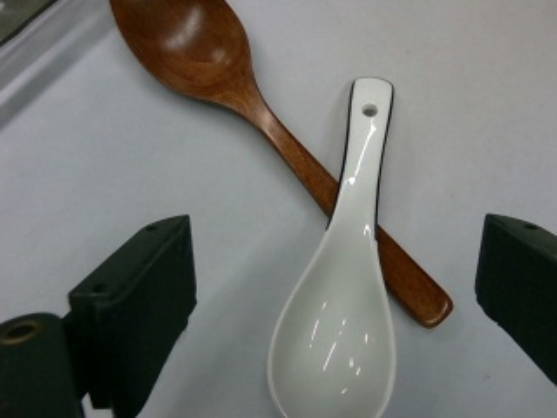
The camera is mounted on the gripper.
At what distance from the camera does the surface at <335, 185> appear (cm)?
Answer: Depth: 14.2 centimetres.
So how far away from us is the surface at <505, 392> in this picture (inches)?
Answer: About 5.4 inches from the camera.
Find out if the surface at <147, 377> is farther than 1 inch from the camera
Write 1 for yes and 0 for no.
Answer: 1
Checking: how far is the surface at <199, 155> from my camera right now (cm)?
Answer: Maybe 15.3 centimetres.
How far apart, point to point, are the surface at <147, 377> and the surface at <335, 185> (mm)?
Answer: ~92 millimetres
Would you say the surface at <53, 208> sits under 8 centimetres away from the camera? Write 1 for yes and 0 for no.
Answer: 0
